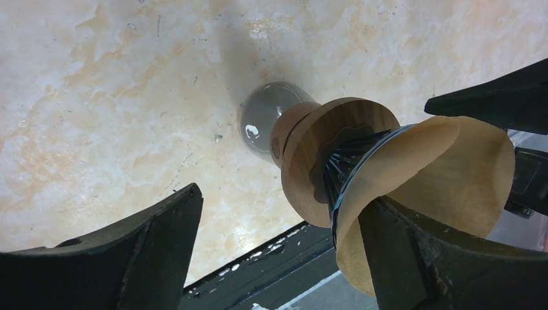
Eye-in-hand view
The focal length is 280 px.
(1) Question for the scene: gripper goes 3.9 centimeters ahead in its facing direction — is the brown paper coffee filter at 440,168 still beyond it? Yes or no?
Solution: No.
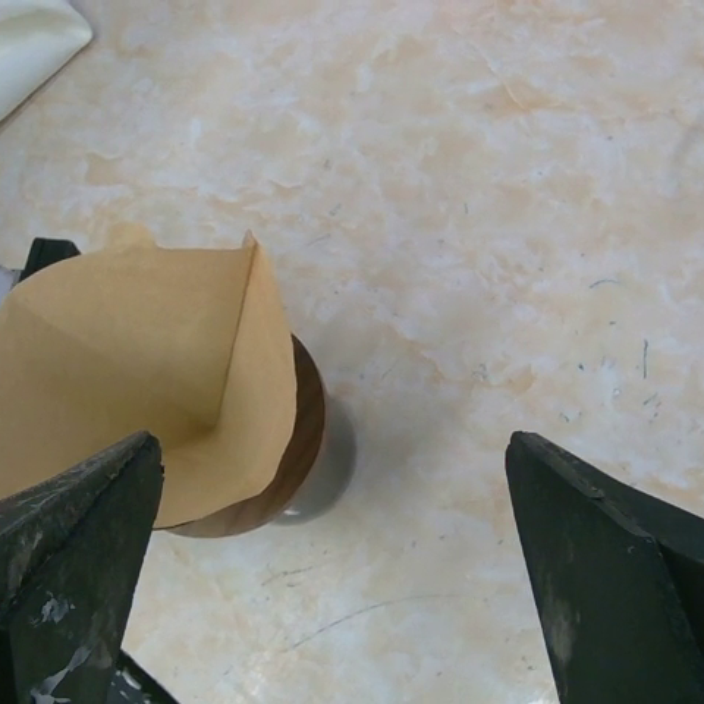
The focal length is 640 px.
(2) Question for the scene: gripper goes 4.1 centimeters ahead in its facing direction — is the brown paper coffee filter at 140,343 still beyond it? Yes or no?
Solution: Yes.
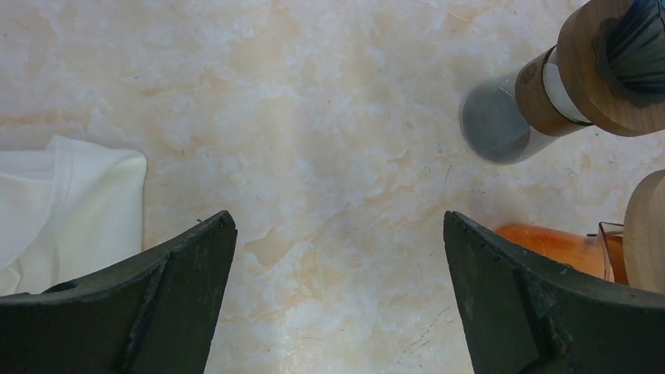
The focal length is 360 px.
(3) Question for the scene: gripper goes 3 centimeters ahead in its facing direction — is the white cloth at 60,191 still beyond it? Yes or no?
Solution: Yes.
